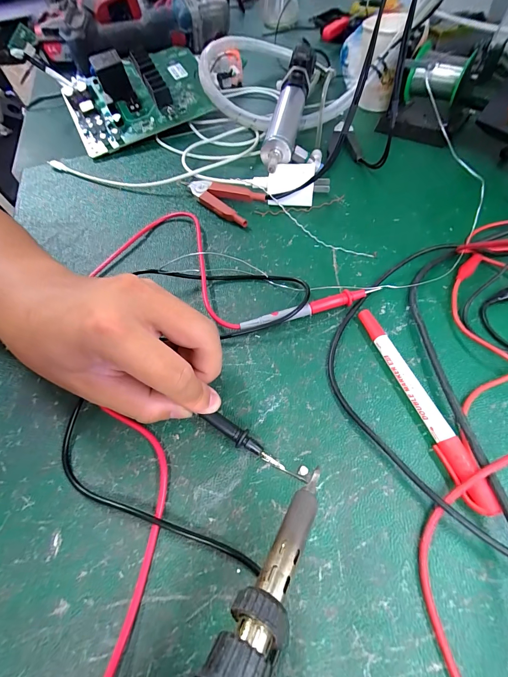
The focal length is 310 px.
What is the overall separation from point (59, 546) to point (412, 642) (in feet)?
0.601

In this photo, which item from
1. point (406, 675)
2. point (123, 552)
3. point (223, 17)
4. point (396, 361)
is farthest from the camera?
point (223, 17)

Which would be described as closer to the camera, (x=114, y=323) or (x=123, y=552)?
(x=114, y=323)

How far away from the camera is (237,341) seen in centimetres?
23.5

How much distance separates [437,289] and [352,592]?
0.214 metres

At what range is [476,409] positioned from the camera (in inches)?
7.68

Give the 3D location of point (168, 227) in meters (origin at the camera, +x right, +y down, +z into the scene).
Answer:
(-0.087, -0.113, 0.314)

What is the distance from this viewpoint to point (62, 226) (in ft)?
1.078

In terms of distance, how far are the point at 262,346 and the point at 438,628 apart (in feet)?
0.573

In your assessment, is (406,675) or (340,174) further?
(340,174)

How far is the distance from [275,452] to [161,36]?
2.270 feet

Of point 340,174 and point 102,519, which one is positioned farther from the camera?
point 340,174

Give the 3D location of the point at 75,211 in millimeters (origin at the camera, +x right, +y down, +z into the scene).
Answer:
(-196, -140, 341)

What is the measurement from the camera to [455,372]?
210 millimetres

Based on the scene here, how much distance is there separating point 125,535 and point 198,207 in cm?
29.8

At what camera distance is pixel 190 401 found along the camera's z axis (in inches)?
6.64

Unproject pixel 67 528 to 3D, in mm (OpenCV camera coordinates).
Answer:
(-105, 107, 175)

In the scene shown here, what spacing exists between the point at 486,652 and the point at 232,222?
0.333 m

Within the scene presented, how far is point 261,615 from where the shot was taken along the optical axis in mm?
99

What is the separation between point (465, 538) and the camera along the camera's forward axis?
0.161m

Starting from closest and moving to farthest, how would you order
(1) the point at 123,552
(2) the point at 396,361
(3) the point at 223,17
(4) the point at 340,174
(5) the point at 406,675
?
(5) the point at 406,675 → (1) the point at 123,552 → (2) the point at 396,361 → (4) the point at 340,174 → (3) the point at 223,17

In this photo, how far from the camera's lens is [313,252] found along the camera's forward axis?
0.927 ft

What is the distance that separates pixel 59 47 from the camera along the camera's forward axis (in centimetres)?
57.0
